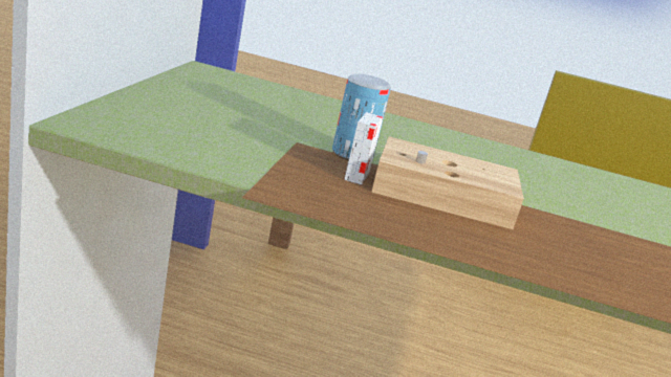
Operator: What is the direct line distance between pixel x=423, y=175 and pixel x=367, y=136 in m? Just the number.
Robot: 0.092
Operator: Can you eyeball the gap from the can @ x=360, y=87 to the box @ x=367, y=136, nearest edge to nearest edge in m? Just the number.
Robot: 0.025
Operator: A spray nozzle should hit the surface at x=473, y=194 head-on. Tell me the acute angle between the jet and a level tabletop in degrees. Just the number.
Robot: 0
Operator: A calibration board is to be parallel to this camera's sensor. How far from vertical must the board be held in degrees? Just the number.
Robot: 22
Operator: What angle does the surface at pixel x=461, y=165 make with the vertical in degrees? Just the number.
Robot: 89
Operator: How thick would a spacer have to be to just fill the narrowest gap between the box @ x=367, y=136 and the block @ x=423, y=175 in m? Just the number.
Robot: 0.013
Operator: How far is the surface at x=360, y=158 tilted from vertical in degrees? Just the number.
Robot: 0
